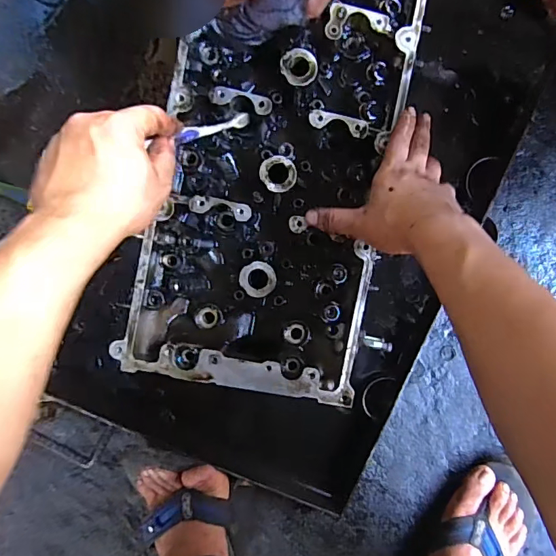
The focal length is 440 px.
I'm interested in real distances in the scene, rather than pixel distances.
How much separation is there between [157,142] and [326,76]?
197 millimetres

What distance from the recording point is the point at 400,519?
560 mm

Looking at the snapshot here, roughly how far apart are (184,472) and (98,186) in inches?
12.94

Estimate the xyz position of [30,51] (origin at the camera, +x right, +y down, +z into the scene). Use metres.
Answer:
(-0.292, -0.275, 0.612)

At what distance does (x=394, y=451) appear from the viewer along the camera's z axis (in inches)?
22.12

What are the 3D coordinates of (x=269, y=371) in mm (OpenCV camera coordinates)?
(-4, 95, 453)

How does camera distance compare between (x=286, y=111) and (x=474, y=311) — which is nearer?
(x=474, y=311)

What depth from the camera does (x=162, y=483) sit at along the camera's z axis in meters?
0.529

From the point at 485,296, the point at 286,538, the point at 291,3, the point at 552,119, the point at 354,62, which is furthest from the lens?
the point at 286,538

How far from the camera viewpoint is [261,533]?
580 millimetres

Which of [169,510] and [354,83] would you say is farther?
[169,510]

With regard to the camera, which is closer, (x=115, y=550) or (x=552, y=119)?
(x=552, y=119)

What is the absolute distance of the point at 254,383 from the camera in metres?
0.455

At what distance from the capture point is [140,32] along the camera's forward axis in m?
0.696

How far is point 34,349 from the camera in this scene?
0.279 m

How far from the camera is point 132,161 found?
0.347 m

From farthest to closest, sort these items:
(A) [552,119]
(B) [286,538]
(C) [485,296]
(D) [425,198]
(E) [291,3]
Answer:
(B) [286,538], (A) [552,119], (E) [291,3], (D) [425,198], (C) [485,296]

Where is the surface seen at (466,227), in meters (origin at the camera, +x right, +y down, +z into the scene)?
(0.144, -0.038, 0.316)

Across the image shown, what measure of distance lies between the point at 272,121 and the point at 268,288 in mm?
179

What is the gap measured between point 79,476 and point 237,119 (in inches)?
18.93

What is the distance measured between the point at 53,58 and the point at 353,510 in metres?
0.684

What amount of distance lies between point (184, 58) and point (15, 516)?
1.901 feet

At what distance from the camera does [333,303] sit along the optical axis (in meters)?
0.464
